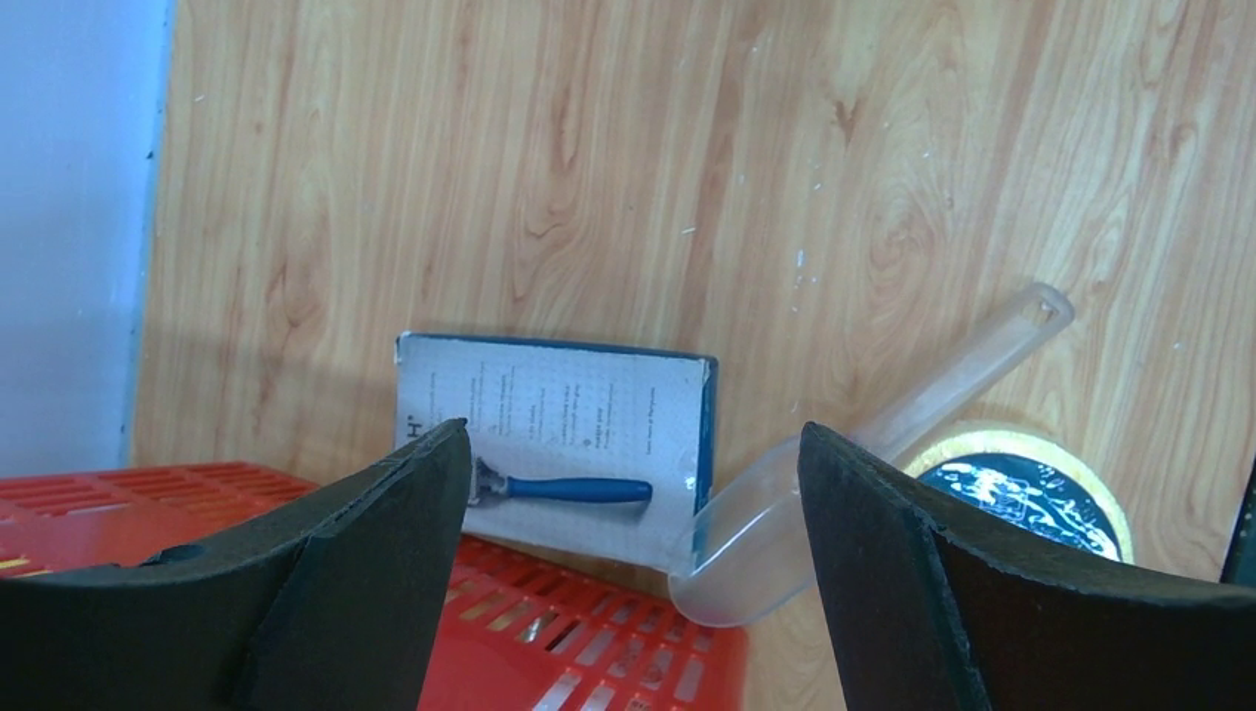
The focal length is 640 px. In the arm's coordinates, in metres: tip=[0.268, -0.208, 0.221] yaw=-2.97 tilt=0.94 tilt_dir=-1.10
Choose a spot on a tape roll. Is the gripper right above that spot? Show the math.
Tape roll: pixel (1004, 470)
Where the gripper would land: (778, 391)
Gap right in the picture ≈ 0.103 m
Gap up in the picture ≈ -0.030 m
Picture right, in the arm's axes = (cos(yaw), sin(yaw)) = (cos(-2.97), sin(-2.97)) = (-0.985, -0.171)
Picture up, in the arm's axes = (-sin(yaw), cos(yaw)) = (0.171, -0.985)
Move = gap right × picture right + gap up × picture up = 0.103 × (-0.985, -0.171) + (-0.030) × (0.171, -0.985) = (-0.107, 0.012) m
New position = tip + move = (0.268, -0.208) + (-0.107, 0.012) = (0.161, -0.196) m
Length of the move = √((-0.107)² + 0.012²) = 0.108 m
Lined up (within 0.02 m)? 0.108 ≥ 0.02, so no
